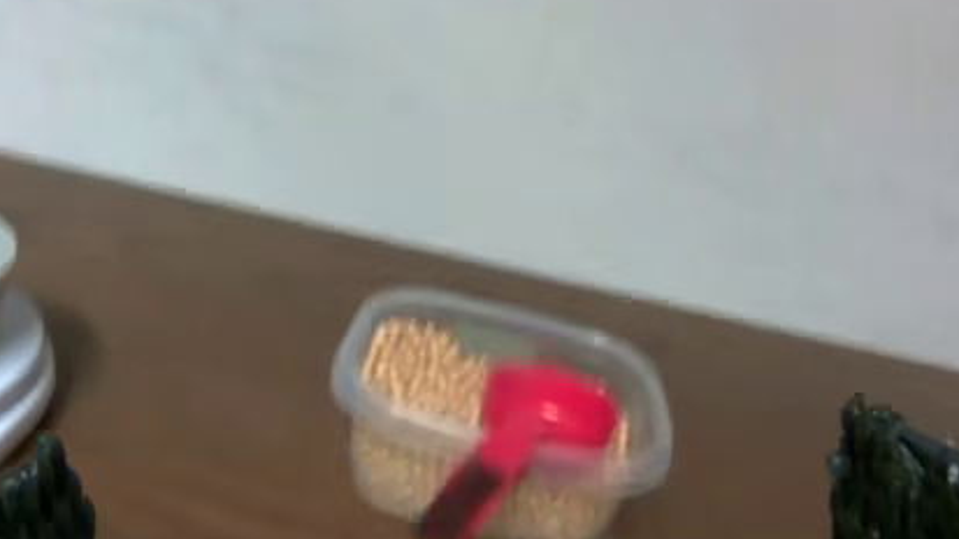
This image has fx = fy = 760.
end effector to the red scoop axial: 0.185 meters
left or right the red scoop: right
